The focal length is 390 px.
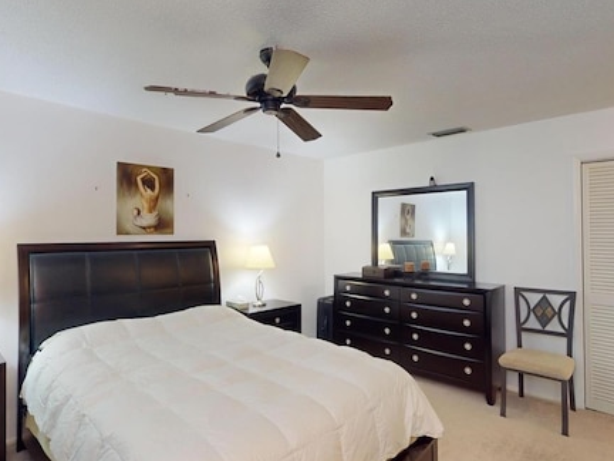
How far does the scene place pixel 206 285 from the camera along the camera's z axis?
3.78 m

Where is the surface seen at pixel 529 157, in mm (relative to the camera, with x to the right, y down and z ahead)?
(2058, -678, 3462)

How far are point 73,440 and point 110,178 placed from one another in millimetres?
2243

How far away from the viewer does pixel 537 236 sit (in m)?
3.44

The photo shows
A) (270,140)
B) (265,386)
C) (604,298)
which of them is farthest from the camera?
(270,140)

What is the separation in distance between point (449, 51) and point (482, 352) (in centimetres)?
249

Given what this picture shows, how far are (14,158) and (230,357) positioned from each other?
2.19 m

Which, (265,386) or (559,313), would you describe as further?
(559,313)

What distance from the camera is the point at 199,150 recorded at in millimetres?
3936

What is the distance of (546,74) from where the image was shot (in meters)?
2.41

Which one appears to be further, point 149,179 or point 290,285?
point 290,285

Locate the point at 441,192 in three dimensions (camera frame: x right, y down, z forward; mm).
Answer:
(1444, -406, 4060)

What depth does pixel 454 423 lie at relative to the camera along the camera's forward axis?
9.84 ft

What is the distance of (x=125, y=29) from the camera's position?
1963 millimetres

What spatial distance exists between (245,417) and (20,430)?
2.18 metres

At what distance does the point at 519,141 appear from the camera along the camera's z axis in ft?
11.5

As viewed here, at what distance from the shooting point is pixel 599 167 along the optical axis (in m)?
3.14

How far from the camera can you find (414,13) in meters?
1.76

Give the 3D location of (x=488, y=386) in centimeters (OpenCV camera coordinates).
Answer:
(157, 134, 329)

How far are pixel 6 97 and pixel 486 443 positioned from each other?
424cm

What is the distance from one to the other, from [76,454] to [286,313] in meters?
2.49

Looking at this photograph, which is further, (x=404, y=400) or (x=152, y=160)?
(x=152, y=160)

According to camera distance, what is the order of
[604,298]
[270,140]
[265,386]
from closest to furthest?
1. [265,386]
2. [604,298]
3. [270,140]
